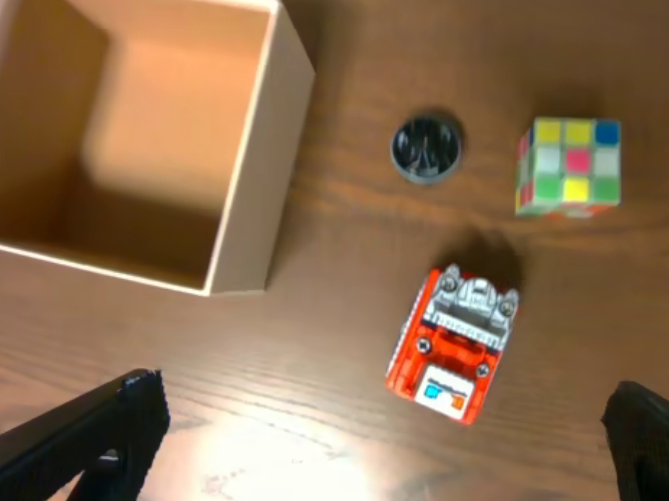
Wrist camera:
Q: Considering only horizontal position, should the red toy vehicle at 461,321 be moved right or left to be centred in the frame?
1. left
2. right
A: 1
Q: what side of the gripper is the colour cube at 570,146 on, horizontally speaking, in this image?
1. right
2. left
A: 1
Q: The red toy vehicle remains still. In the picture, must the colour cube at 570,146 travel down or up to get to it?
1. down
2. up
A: 1
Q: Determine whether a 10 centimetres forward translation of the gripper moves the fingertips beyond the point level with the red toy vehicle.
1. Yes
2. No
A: 2
